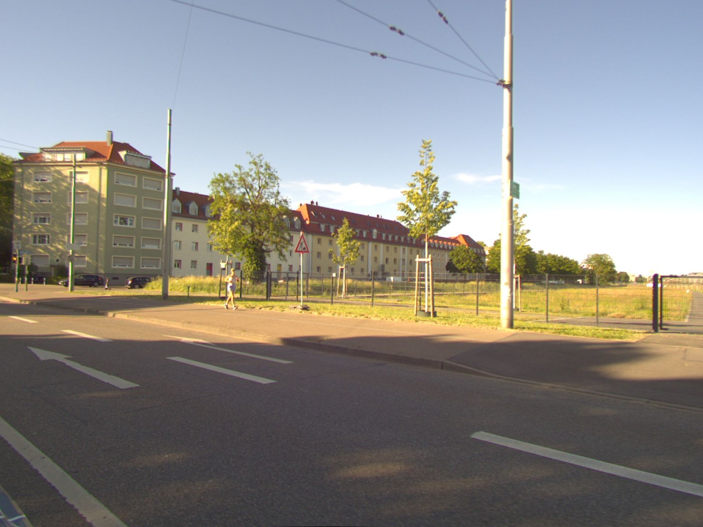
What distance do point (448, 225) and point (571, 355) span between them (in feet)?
22.2

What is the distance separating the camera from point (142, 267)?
63597mm

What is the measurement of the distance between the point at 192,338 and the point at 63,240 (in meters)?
59.4

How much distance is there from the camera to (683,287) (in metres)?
13.4

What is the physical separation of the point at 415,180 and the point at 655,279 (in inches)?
309

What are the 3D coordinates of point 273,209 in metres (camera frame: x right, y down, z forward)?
(-9.22, -6.12, 51.02)

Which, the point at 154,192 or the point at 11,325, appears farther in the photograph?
the point at 154,192

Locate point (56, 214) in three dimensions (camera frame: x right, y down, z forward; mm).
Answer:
(-41656, -6697, 59646)

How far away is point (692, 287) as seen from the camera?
13.3 metres

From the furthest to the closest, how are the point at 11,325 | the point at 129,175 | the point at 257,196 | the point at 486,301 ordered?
1. the point at 129,175
2. the point at 257,196
3. the point at 486,301
4. the point at 11,325

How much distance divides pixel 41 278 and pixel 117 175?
17.2 m

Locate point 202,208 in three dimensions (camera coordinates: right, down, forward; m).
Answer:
(-25.76, -9.24, 74.65)

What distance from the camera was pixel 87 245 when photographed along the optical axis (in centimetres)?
5917

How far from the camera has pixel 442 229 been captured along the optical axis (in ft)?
49.3

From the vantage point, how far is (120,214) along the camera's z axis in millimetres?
60776

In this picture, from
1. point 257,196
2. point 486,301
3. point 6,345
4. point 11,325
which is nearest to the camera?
point 6,345

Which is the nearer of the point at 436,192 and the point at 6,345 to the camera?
the point at 6,345

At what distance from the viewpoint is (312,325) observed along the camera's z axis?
14.2 metres

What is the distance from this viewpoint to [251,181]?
170 ft

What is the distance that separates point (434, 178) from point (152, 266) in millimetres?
59416

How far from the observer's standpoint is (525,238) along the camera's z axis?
83.7 feet

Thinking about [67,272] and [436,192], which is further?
[67,272]

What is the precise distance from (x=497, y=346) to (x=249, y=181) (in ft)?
161
